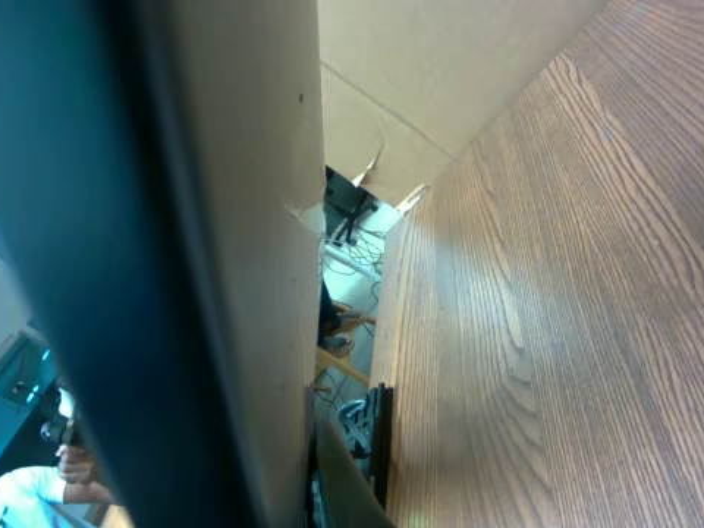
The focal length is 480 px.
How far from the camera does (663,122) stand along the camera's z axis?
0.465 m

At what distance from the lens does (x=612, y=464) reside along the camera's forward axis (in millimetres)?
333

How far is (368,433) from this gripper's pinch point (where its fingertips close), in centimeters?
50.7

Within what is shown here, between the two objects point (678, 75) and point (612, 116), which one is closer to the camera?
point (678, 75)

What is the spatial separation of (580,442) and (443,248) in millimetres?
381

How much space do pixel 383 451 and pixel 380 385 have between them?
0.088 m

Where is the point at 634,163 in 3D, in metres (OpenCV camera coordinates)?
(0.261, -0.094, 0.467)

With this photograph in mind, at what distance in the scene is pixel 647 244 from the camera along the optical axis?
40.7cm

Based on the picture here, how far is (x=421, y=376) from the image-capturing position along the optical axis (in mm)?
584

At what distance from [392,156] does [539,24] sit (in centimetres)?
29.4

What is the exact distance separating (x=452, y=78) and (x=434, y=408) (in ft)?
1.699

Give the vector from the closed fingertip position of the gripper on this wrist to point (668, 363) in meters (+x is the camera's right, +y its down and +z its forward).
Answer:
(0.221, 0.032, 0.245)

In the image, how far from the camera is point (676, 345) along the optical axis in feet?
1.119

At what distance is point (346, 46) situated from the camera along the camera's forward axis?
762 mm

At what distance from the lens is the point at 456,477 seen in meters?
0.448

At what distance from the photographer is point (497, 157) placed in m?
0.711

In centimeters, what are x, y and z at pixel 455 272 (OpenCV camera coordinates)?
(13.5, 1.1, 64.7)

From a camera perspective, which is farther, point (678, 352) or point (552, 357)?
point (552, 357)

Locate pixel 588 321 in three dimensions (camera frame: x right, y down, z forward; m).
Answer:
(0.195, 0.048, 0.414)

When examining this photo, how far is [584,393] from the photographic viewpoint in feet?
1.246

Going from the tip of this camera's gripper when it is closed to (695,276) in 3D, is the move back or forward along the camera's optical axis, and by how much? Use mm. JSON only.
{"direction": "forward", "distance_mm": 261}

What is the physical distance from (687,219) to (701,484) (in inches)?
7.76

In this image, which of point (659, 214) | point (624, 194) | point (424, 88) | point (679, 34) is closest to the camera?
point (659, 214)

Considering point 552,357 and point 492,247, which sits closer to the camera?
point 552,357

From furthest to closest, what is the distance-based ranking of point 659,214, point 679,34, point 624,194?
point 679,34
point 624,194
point 659,214

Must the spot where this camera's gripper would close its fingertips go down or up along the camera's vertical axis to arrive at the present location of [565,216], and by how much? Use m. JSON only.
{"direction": "up", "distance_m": 0.084}

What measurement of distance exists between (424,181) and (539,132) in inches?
10.22
